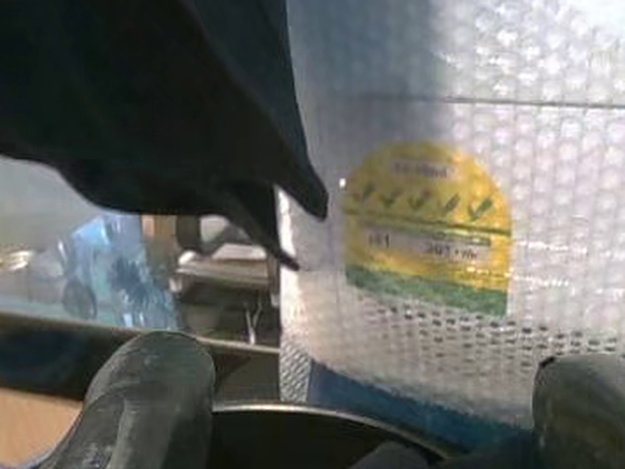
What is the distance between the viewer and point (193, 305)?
63.3cm

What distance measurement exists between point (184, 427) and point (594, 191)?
9.55 inches

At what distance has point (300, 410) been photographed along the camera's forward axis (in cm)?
40.5

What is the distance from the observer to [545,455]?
9.8 cm

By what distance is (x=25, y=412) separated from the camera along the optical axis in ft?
2.218

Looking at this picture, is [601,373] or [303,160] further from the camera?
[303,160]

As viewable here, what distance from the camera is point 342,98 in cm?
30.9

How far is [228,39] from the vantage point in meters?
0.177

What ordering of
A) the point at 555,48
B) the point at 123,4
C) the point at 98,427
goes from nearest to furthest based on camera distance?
the point at 98,427
the point at 123,4
the point at 555,48

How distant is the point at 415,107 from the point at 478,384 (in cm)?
14.1

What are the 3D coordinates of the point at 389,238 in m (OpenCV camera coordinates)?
(0.035, 0.002, 0.331)

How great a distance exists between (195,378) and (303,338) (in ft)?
1.055

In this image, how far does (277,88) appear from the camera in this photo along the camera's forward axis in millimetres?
191

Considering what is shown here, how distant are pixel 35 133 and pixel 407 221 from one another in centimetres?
16.4

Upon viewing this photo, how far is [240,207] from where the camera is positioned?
9.22 inches

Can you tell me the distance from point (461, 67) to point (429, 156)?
0.130 ft

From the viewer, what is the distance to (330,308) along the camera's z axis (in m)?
0.371

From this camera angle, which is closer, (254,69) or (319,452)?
(254,69)

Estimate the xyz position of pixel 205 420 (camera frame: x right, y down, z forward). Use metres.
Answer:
(-0.014, 0.024, 0.089)

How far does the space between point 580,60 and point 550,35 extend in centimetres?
1.4

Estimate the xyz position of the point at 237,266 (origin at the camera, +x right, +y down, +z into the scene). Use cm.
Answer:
(-6.6, 2.9, 61.6)

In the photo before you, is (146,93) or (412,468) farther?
(412,468)

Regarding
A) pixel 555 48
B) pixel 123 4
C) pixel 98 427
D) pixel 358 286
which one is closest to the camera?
pixel 98 427
